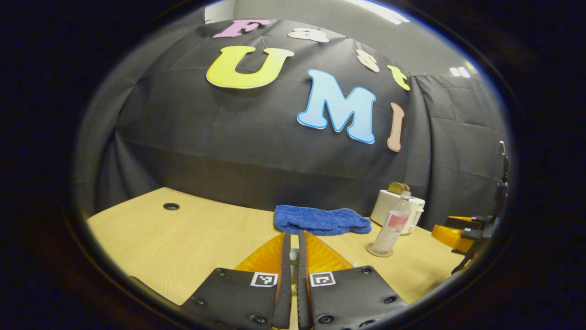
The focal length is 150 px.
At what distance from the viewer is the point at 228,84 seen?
43.2cm

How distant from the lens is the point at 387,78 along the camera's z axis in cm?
60.8

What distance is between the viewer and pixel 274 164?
1.717 feet

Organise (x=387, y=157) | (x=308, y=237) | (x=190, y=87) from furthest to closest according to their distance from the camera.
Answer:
1. (x=387, y=157)
2. (x=190, y=87)
3. (x=308, y=237)

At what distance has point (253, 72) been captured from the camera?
459mm

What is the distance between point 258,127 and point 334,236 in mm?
493

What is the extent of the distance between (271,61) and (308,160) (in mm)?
525

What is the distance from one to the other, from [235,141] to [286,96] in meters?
0.279

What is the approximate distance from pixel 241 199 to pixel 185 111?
1.500 ft

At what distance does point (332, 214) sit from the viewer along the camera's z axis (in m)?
0.549

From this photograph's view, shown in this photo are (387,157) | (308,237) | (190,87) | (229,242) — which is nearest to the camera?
(308,237)

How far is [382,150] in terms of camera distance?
62.0 cm

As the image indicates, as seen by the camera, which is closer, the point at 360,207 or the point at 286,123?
the point at 286,123

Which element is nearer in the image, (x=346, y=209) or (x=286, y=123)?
(x=286, y=123)

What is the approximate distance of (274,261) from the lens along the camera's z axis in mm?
84

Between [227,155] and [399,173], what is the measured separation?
85.5 centimetres

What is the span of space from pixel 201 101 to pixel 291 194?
21.81 inches

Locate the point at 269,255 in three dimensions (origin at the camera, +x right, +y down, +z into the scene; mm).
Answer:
(-18, 72, 91)

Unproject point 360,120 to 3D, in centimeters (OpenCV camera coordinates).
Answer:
(30.2, -25.3, 57.6)

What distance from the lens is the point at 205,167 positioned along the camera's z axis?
471mm

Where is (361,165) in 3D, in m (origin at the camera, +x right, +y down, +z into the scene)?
(0.306, -0.026, 0.602)

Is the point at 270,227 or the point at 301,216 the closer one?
the point at 270,227

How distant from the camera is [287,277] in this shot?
0.208 ft
